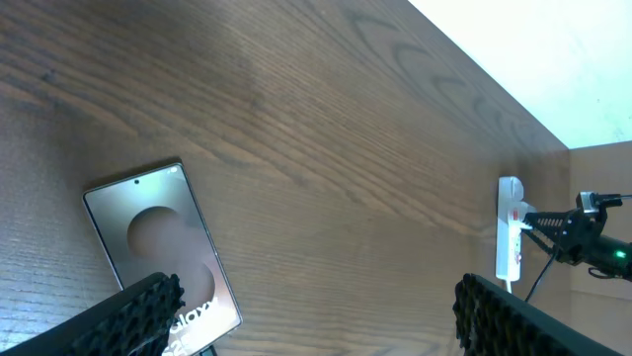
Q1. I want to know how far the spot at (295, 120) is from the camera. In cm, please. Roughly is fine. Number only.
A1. 37

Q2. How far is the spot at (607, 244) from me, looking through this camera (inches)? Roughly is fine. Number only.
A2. 20

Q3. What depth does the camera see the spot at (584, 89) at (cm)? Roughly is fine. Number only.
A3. 68

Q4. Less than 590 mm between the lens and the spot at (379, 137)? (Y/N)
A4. Y

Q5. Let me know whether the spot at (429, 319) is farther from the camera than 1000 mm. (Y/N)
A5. N

